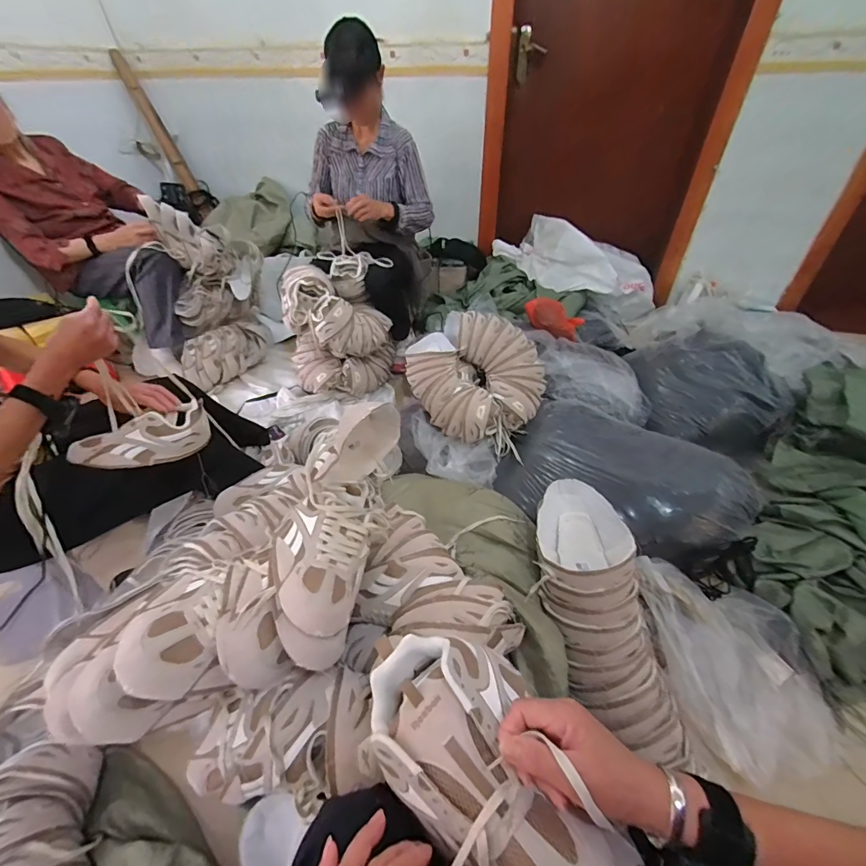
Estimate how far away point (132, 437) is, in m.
0.789
